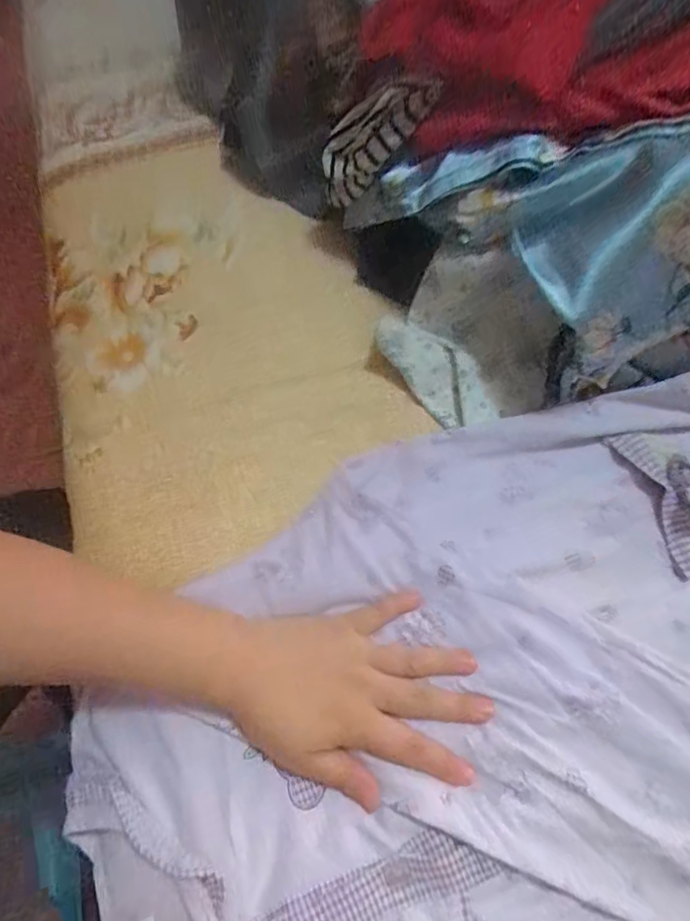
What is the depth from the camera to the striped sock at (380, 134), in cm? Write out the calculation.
Edge pixels: (436, 78), (332, 206)
Actual size across the view ≈ 12.6 cm
Size in pixels = sqrt((436 - 332)^2 + (206 - 78)^2) = 165 px
Focal length ≈ 540 px
Depth = focal length * actual size / size in pixels = 540 * 12.6 / 165 = 41.2 cm
